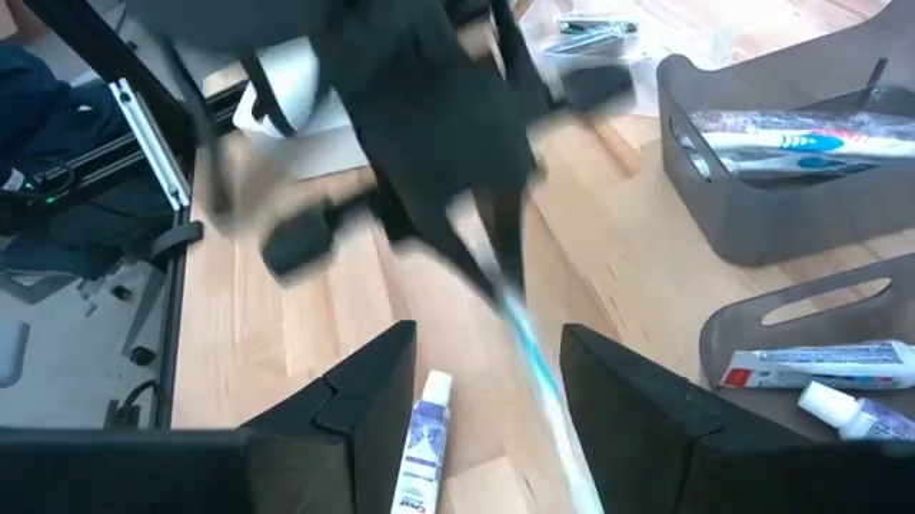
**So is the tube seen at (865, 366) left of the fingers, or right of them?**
Right, as far as I can tell.

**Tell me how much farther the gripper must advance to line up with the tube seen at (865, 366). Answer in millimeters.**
That'd be 97 millimeters.

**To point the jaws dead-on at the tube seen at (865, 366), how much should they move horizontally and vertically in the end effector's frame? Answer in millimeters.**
It's 191 millimeters to the right and 72 millimeters down.

